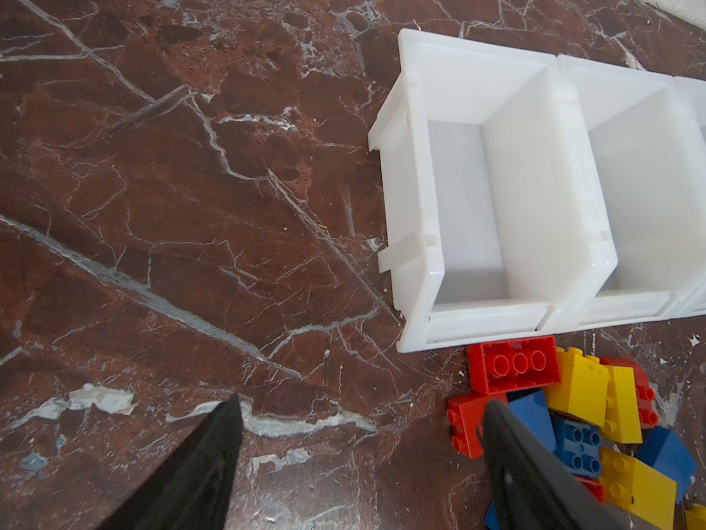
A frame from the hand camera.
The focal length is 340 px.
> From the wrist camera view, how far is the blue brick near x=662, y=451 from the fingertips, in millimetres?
316 millimetres.
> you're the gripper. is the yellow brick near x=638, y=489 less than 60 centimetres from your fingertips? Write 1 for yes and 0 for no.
1
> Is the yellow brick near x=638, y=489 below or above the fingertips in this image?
Below.
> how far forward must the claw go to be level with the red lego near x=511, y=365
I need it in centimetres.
11.1 centimetres.
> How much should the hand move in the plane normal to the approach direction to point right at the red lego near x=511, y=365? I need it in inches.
Right: 4.3 inches, down: 4.0 inches.
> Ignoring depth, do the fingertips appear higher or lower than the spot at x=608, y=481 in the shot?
Higher.
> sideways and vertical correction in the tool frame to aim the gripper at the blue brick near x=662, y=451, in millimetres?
Right: 239 millimetres, down: 180 millimetres.
